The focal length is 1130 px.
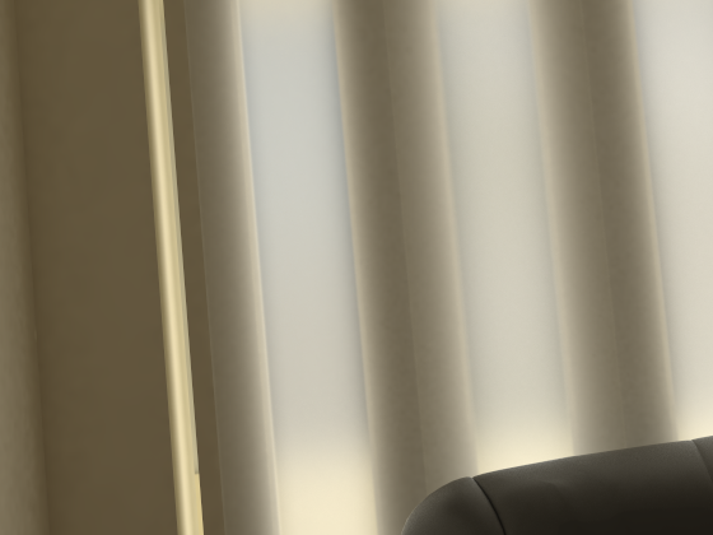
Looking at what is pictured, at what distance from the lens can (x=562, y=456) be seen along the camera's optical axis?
120 inches

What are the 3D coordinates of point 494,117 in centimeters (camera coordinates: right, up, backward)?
(38, 41, -308)

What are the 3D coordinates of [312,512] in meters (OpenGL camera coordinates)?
(-0.12, -0.66, -3.11)

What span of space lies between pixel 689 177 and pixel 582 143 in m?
0.31

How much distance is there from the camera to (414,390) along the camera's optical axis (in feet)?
10.1

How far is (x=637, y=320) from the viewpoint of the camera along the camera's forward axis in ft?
9.92

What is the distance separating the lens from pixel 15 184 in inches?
125

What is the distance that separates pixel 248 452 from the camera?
3.13 meters

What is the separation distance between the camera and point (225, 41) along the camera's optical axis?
3166 millimetres

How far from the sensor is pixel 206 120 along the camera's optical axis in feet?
10.4

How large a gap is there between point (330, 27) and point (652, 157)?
0.96 m

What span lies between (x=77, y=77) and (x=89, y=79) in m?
0.04

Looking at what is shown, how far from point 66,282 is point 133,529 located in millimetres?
700

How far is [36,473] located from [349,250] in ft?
3.37

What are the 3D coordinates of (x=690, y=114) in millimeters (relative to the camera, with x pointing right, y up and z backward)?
(917, 421, -3022)

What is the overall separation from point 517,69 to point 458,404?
0.93m

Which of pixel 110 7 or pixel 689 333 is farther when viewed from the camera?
pixel 110 7

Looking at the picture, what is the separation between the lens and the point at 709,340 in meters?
3.00

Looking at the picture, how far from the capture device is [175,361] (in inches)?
129
